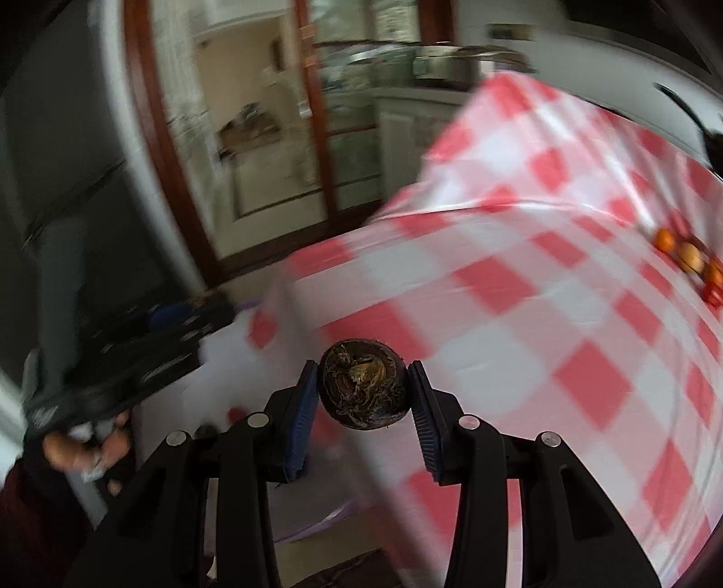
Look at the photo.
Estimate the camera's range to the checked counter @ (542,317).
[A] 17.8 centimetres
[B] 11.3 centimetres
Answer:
[A]
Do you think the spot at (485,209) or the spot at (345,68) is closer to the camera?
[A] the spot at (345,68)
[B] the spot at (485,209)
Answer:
[B]
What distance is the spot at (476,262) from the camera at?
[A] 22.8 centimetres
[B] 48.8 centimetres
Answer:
[A]
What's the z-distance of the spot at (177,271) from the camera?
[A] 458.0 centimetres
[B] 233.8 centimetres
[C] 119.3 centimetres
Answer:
[C]
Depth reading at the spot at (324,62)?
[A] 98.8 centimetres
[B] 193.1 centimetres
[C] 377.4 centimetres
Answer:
[A]
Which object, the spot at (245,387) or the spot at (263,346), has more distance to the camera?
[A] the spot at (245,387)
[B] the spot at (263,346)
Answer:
[A]
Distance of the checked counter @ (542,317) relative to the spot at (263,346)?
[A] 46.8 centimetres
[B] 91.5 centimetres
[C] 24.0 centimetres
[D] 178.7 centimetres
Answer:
[C]
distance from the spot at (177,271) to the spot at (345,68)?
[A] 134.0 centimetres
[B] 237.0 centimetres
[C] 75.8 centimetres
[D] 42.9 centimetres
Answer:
[A]
